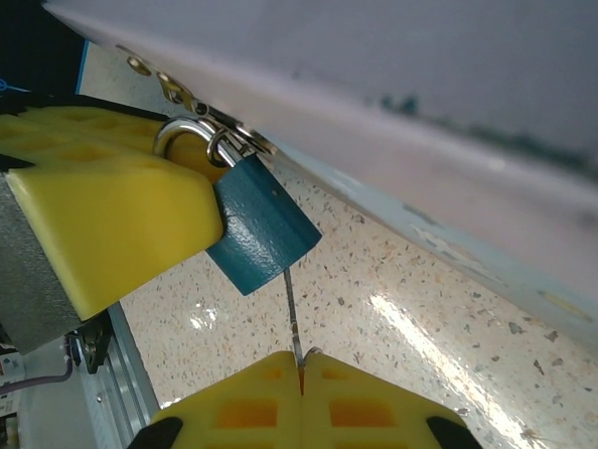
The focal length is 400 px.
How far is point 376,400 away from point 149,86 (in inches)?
14.23

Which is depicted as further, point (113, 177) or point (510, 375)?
point (510, 375)

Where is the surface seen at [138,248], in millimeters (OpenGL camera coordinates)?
(-34, -5, -84)

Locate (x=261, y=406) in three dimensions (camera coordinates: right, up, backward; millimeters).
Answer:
(-7, -33, -72)

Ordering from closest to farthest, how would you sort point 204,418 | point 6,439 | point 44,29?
1. point 204,418
2. point 44,29
3. point 6,439

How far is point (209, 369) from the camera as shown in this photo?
0.25m

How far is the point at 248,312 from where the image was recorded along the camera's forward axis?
8.80 inches

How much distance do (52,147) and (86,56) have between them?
0.56 metres

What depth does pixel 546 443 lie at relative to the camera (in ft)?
0.36

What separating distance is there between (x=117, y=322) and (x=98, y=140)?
346 millimetres

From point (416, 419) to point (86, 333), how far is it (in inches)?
17.97

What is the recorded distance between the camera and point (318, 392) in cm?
7.1

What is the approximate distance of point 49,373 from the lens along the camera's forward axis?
0.59m

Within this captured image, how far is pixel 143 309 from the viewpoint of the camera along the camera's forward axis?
0.34m

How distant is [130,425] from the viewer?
34.6cm

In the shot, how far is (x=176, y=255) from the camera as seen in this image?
0.284 feet

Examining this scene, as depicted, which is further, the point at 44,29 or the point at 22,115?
the point at 44,29
